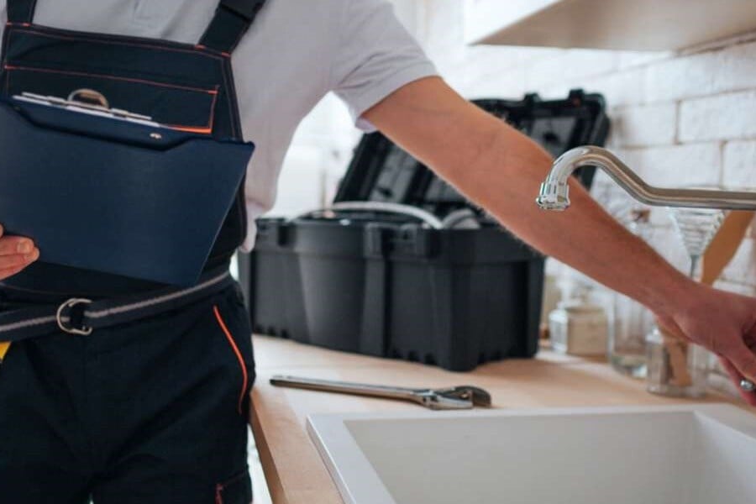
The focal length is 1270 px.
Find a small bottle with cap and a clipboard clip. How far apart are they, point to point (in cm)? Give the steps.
Small bottle with cap: pixel (579, 327), depth ≈ 179.2 cm
Clipboard clip: pixel (86, 105), depth ≈ 120.4 cm
Gap in the image plane ≈ 61.9 cm
Depth gap = 179.2 - 120.4 = 58.8 cm
Distance = √(gap in the image plane² + depth gap²) = √(61.9² + 58.8²) = 85.4 cm
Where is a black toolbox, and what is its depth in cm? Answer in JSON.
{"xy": [412, 256], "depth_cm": 168.1}
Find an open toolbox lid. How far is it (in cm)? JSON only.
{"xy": [438, 195], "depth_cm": 205.1}
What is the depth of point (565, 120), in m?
1.897
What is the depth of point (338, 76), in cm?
148.3
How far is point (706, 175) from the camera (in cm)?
162.4
